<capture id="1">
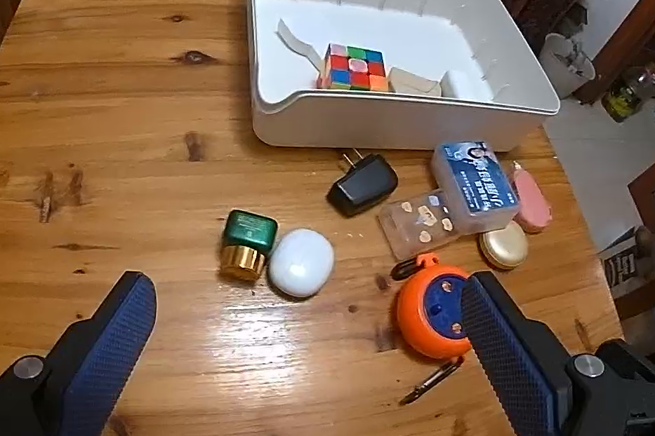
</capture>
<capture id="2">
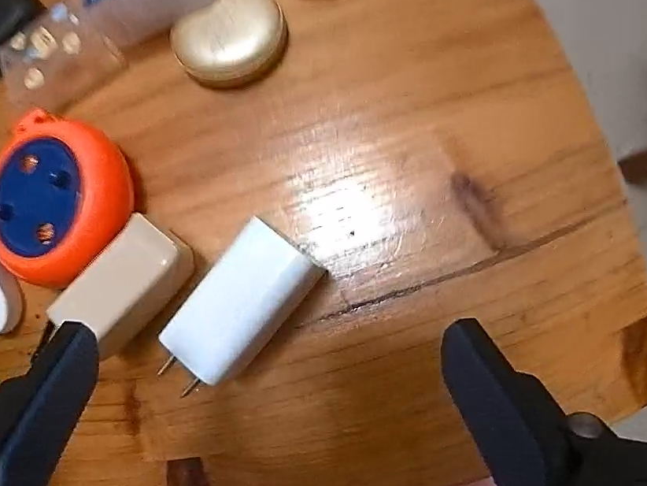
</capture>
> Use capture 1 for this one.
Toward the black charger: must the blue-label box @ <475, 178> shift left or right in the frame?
left
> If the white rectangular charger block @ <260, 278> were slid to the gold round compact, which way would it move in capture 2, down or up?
up
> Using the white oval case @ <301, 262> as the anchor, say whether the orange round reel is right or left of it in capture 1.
right
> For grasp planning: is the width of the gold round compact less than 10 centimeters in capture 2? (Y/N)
Y
